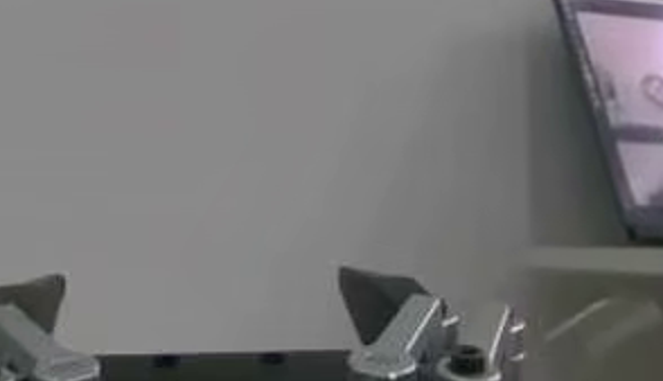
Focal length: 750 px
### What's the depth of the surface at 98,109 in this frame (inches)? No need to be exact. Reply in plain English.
Maybe 23 in.

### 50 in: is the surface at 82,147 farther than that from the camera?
no

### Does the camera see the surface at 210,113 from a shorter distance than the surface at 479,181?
yes

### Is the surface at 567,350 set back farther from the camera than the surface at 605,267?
yes

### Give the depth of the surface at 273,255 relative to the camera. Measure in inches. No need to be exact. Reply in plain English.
It's about 25 in away.

